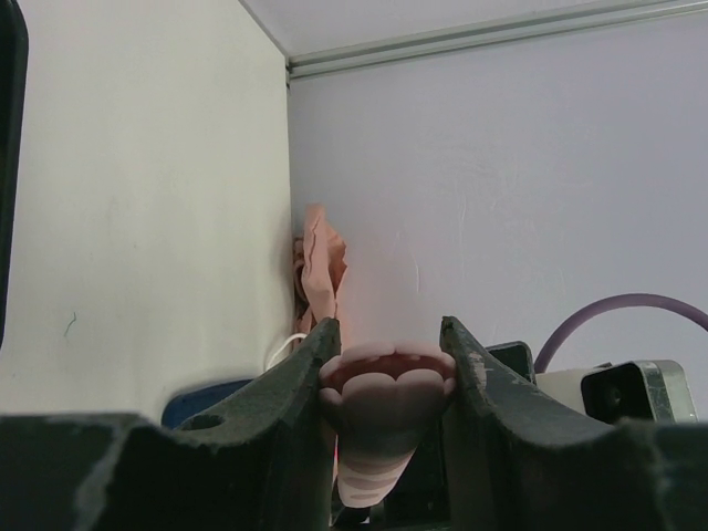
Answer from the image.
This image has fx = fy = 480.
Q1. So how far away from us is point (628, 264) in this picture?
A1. Depth: 64.7cm.

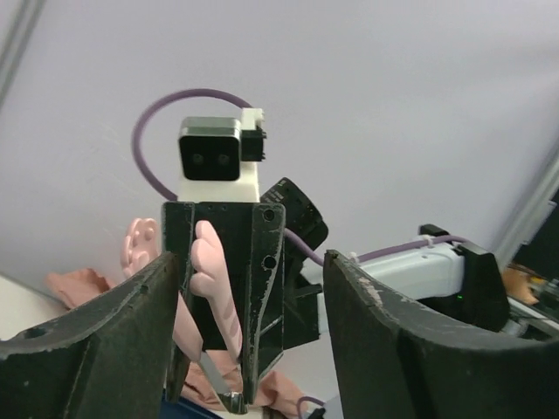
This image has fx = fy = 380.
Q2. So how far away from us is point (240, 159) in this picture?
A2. Depth: 26.5cm.

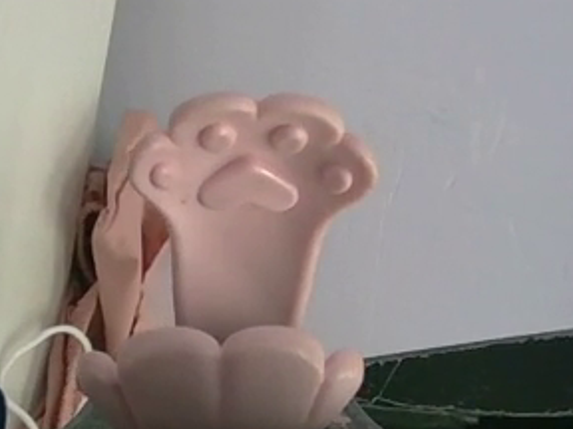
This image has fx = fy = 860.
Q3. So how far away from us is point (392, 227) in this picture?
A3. Depth: 73.7cm.

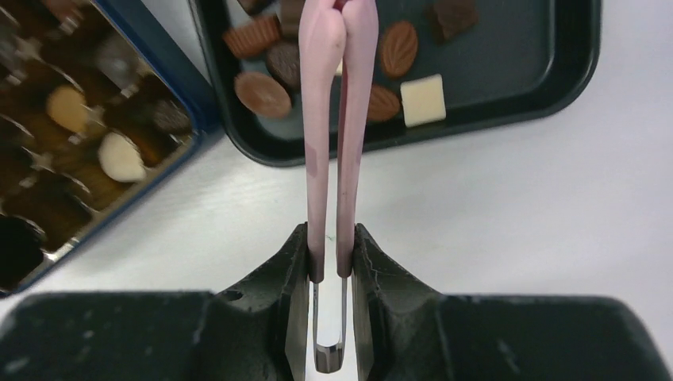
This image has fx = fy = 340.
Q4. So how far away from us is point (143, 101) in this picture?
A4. Depth: 20.7cm.

